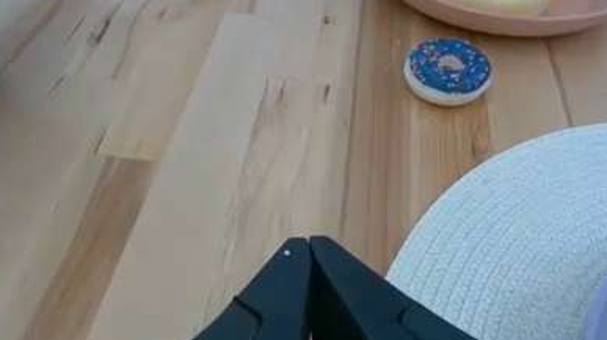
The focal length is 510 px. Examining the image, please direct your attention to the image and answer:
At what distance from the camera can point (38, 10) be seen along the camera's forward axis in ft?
1.18

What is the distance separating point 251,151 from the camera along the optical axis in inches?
10.73

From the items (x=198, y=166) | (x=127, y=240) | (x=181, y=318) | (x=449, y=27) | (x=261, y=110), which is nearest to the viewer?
(x=181, y=318)

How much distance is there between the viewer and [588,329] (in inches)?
7.25

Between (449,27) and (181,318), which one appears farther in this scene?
(449,27)

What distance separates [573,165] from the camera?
0.27 metres

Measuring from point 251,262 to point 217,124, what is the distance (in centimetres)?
9.2

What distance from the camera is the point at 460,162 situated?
27.1 cm

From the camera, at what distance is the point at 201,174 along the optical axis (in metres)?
0.26

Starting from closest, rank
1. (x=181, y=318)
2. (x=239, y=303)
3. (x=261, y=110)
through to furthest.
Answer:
1. (x=239, y=303)
2. (x=181, y=318)
3. (x=261, y=110)

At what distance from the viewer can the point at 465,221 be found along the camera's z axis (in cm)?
24.3

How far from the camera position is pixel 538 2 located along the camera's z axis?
33.0 centimetres

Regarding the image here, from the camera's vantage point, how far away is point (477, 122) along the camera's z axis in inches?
11.44

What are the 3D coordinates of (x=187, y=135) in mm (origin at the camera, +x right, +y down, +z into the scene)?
(-65, -19, 278)

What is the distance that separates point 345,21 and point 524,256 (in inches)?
7.87

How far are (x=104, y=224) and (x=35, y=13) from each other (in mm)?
210

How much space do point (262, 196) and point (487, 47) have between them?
187 mm

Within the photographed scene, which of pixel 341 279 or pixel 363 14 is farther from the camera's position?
pixel 363 14

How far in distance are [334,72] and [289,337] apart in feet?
0.88

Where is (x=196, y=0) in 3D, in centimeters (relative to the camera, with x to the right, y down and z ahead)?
(-7.9, -12.4, 36.9)

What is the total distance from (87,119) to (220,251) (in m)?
0.12

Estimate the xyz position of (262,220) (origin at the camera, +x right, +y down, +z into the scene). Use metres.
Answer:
(-0.020, 0.024, 0.243)

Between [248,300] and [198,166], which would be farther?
[198,166]
